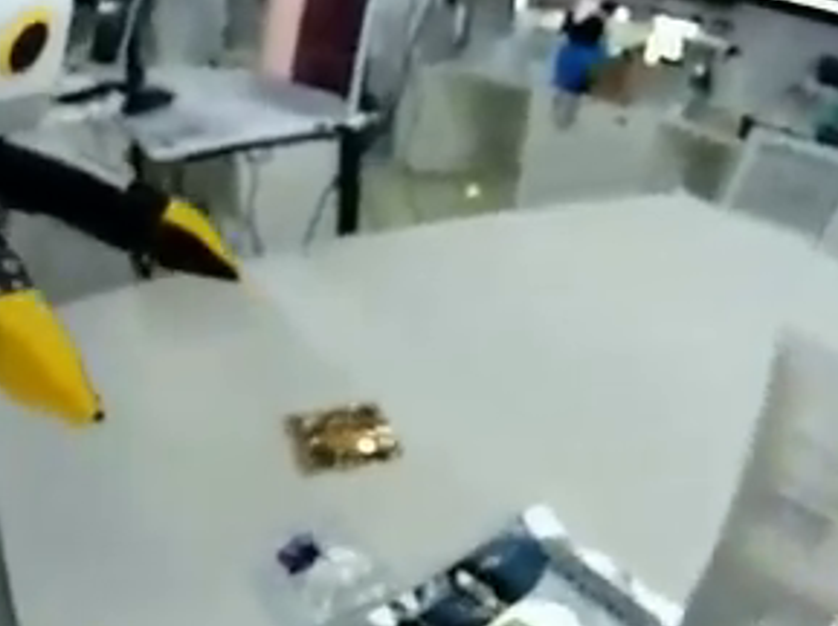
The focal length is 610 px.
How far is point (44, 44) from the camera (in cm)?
16.5
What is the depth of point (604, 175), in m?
2.642
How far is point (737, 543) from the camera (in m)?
0.171
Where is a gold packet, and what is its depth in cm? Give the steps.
Position in the image: (346, 436)
Edges: (294, 446), (391, 430)
Size in the image = √((391 − 294)² + (446 − 430)²) = 98 px
Physical size ≈ 6.5 cm
Depth = focal length × physical size ÷ size in the image = 610 × 6.5 ÷ 98 = 40.5 cm
